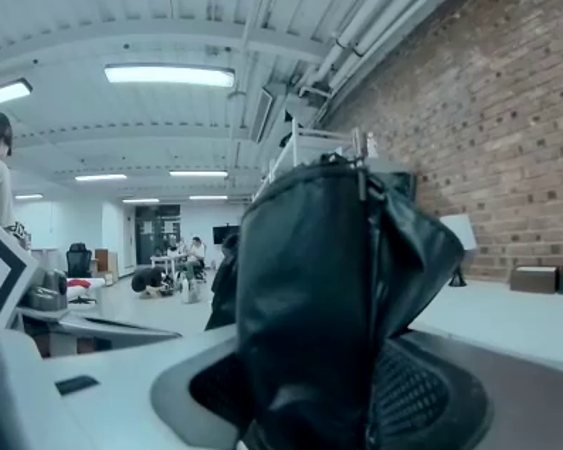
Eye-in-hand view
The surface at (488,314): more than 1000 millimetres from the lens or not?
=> no
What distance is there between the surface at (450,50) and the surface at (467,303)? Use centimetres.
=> The surface at (467,303) lies at a distance from the surface at (450,50) of about 149.1 centimetres.
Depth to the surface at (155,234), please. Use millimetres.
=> The surface at (155,234) is at a depth of 5080 millimetres.
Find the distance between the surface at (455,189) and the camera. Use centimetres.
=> The surface at (455,189) appears at a camera distance of 96.4 centimetres.
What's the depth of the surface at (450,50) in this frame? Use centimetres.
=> The z-distance from the camera to the surface at (450,50) is 83.6 centimetres.
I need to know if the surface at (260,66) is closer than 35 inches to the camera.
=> no
